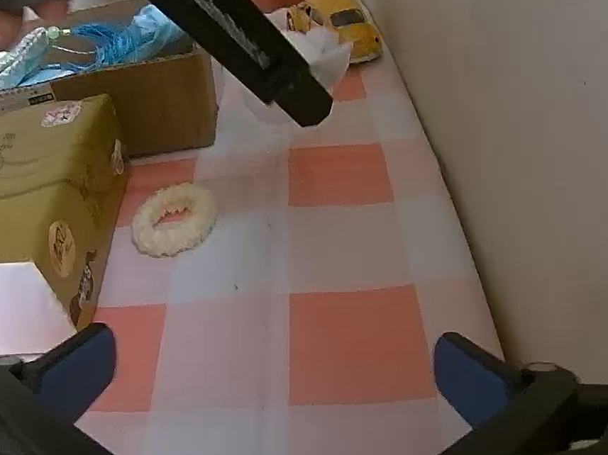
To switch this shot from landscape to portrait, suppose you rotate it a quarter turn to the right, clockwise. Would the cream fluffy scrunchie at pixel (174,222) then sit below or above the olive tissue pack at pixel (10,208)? below
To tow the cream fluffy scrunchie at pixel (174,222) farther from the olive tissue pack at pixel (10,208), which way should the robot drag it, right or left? right
